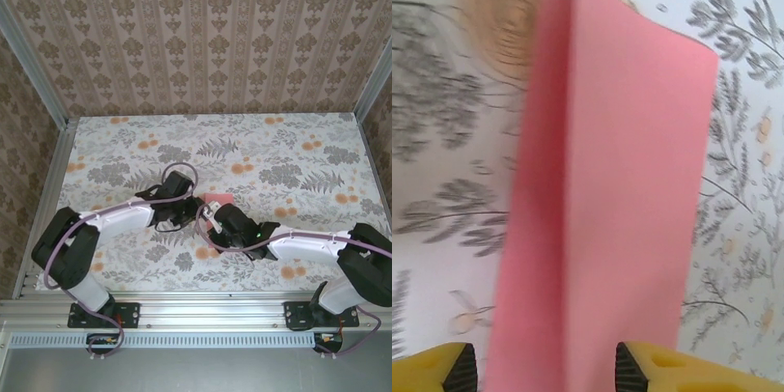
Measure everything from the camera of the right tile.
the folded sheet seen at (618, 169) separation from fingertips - 0.09 metres
